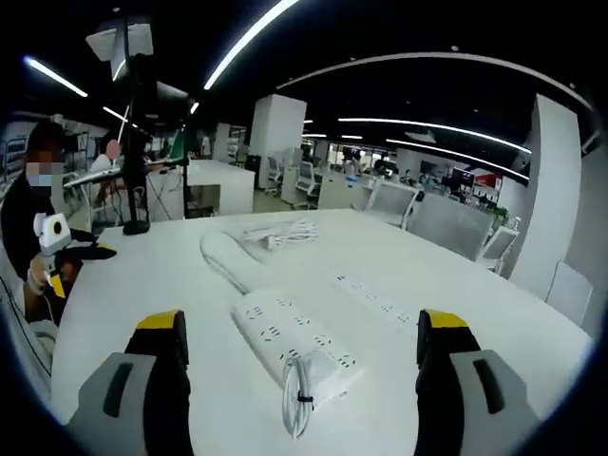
Query: How far would I have to move to get from pixel (393, 139) to pixel (460, 217) in a straight line? (in mm) No need to be exact. Reply in plain English.
Result: The distance separating pixel (393, 139) and pixel (460, 217) is roughly 4162 mm.
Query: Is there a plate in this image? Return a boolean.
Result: False
Query: Give me the direct distance from pixel (420, 177) to pixel (161, 180). (in mm) No need to be exact. Reply in plain English.
Result: A string stretched from pixel (420, 177) to pixel (161, 180) would measure 4693 mm.
Query: What's farther from the viewpoint: pixel (458, 158) or the glossy white desk near (152, 285)? Reply in plain English.
Result: Looking at pixel (458, 158) and the glossy white desk near (152, 285), the one further back is pixel (458, 158).
Query: Give the pixel coordinates of the slimmer white strip.
Result: (375, 298)
